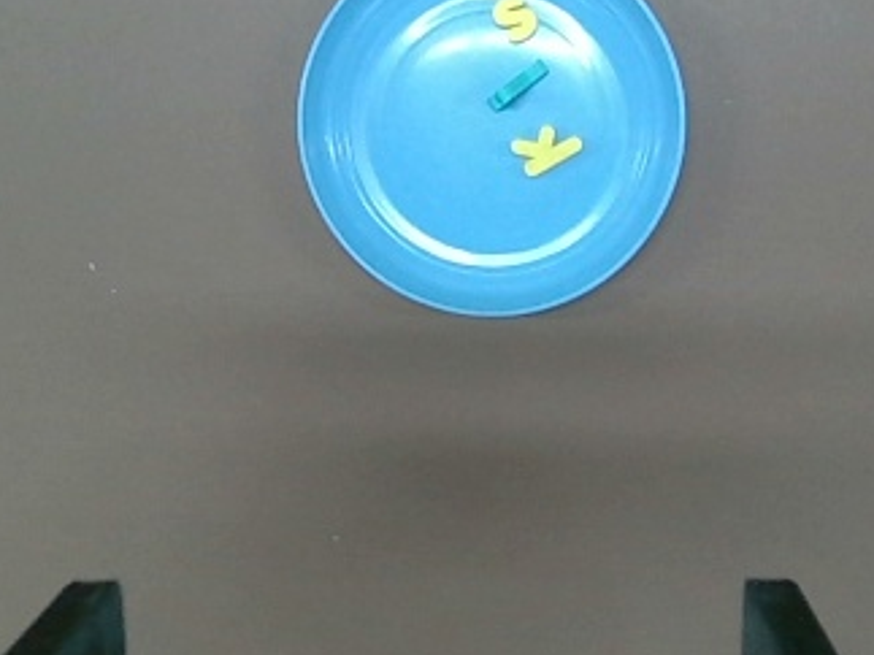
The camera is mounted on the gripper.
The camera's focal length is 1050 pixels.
At which pixel can you see a blue plate, and how far away, in inches?
[415, 207], 22in

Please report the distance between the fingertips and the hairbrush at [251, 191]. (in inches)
no hairbrush in this image

